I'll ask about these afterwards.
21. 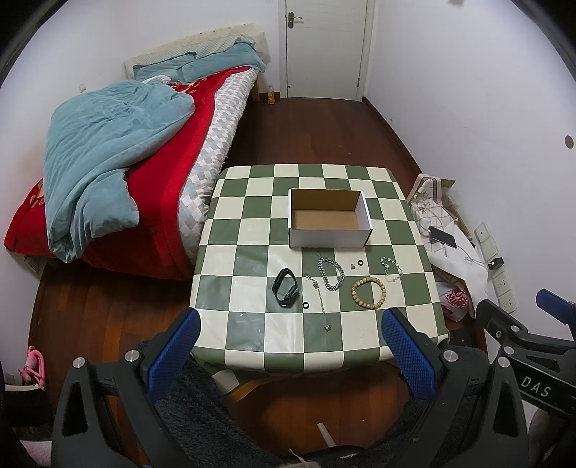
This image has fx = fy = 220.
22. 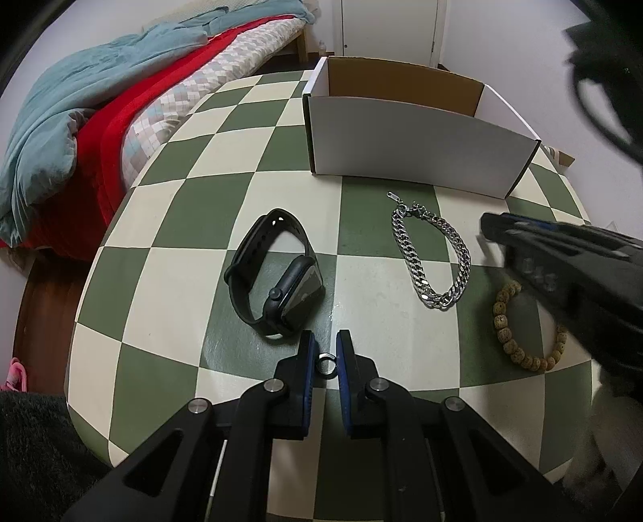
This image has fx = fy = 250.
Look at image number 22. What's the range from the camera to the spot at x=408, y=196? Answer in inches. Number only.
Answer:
6.8
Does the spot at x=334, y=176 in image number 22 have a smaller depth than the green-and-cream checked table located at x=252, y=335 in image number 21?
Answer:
Yes
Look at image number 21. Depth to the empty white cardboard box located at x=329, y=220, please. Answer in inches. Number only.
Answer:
21.4
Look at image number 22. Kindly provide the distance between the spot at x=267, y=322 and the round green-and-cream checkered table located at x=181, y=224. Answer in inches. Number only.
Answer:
4.9
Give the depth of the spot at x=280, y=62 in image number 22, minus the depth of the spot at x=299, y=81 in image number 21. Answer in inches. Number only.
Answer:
-14.5
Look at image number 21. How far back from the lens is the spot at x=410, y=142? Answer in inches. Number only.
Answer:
52.3
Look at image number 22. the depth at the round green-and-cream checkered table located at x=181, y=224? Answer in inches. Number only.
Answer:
6.7
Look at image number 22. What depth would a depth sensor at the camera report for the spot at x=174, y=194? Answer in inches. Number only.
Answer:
7.5
